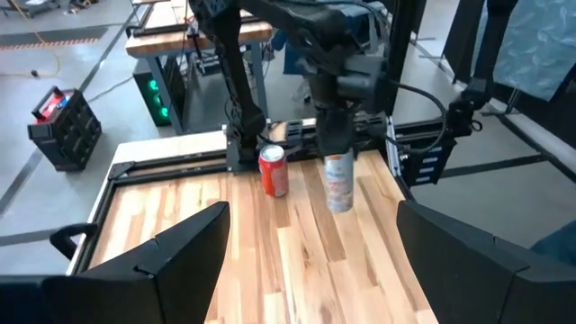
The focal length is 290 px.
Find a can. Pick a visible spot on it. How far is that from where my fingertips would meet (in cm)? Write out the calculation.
Where the fingertips would meet: pixel (316, 215), depth: about 11.0 cm
Can: pixel (273, 156), depth: about 65.5 cm
Forward = object depth - fingertip depth = 65.5 - 11.0 = 54.5 cm
Right of the fingertips: about -4.8 cm
Down from the fingertips: about -3.8 cm
Straight-line distance = sqrt(forward^2 + right^2 + down^2) = sqrt(54.5^2 + (-4.8)^2 + (-3.8)^2) = 54.8 cm
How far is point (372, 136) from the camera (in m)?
0.803
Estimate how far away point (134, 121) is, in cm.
247.7
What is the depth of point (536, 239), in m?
1.549
